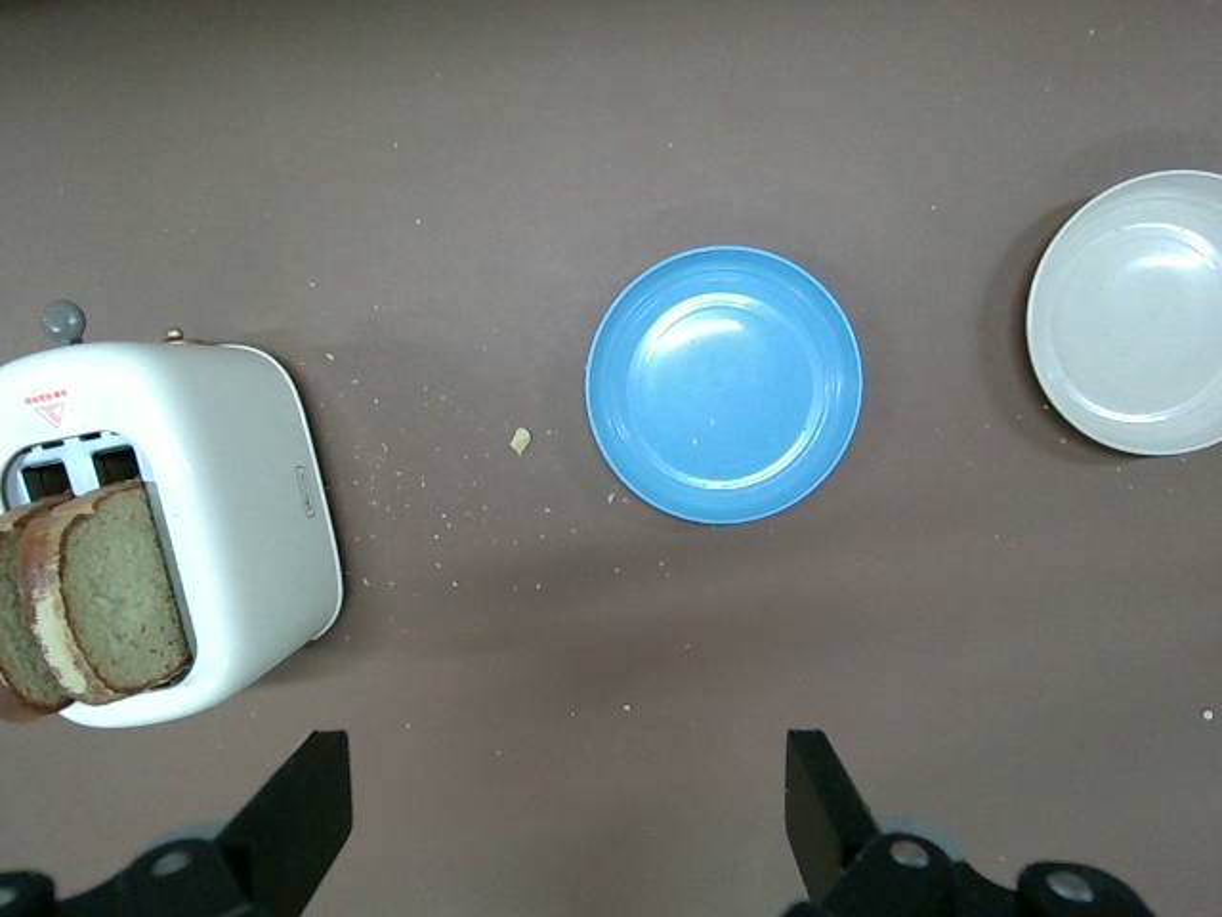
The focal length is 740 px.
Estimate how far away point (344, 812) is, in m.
0.15
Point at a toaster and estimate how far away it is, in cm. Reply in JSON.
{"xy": [197, 419], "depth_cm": 42.4}
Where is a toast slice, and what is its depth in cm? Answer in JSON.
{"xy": [96, 577], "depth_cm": 37.0}
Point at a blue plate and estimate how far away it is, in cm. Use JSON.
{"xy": [722, 373], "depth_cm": 54.6}
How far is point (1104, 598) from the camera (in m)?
0.56
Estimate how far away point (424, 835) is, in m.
0.60
